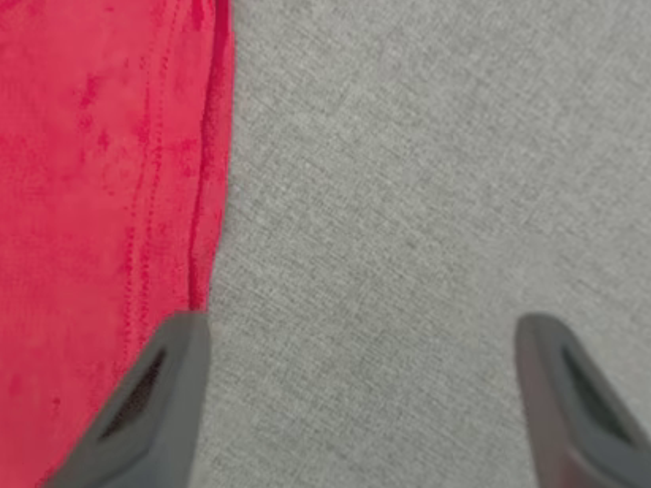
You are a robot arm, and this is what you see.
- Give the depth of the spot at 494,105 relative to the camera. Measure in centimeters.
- Around 26.7 cm
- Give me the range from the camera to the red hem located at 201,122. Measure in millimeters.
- Around 242 mm
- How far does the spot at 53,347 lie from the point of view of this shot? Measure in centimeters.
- Around 23.3 cm
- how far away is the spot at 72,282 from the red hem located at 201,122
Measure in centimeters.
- Around 6.2 cm
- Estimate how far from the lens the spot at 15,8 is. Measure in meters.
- Around 0.238 m
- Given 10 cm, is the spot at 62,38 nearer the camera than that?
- No
